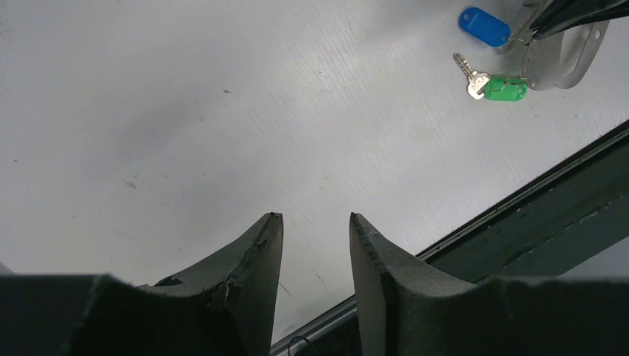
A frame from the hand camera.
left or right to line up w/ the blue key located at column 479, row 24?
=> Right.
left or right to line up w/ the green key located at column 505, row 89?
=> Right.
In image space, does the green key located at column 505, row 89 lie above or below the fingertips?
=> Above.
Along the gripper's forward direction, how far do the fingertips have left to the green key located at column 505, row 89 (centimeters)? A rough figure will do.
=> 19 centimeters.
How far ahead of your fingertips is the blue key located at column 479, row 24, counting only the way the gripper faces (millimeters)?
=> 216 millimeters.
